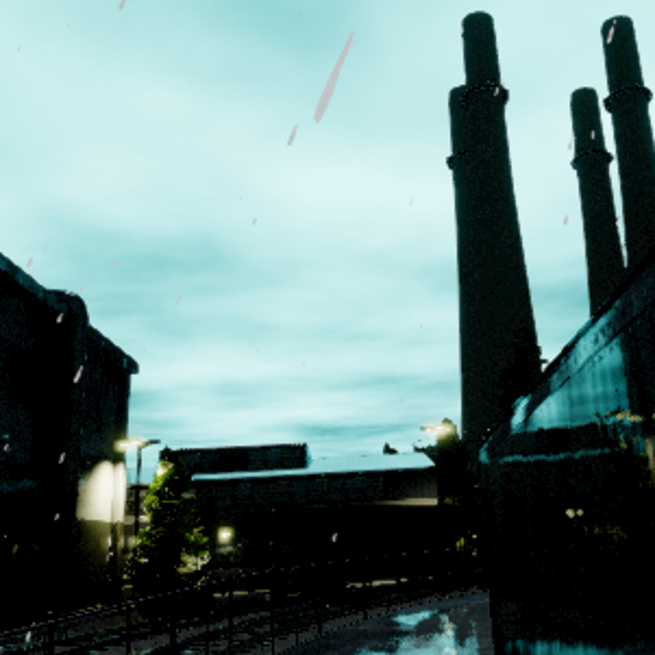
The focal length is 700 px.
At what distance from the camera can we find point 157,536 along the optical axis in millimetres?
46697

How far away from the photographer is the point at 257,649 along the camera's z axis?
60.3 ft

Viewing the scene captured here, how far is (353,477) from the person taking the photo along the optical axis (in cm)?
5029

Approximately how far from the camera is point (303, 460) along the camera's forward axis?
177ft

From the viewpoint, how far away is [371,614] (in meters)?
25.7

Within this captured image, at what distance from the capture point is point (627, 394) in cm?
348

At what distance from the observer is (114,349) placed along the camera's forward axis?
152 ft

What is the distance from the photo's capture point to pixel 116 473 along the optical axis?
157 feet

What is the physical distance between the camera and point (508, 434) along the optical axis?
7042 mm
